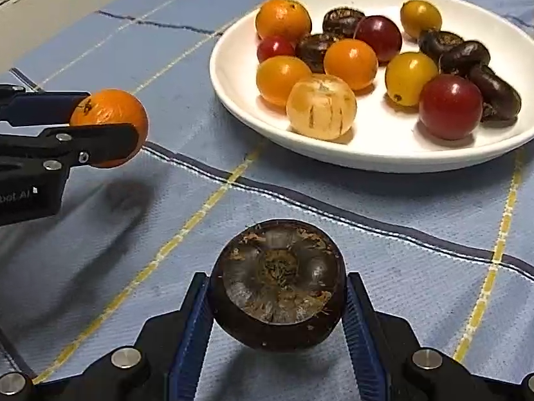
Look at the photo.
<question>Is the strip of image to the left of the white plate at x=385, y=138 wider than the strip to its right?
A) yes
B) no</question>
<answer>A) yes</answer>
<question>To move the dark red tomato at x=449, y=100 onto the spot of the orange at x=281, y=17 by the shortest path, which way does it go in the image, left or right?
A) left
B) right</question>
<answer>A) left</answer>
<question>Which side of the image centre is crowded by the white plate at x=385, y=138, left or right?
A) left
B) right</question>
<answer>B) right</answer>
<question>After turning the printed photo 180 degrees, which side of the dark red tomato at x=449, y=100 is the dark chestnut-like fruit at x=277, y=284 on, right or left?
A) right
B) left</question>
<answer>A) right</answer>
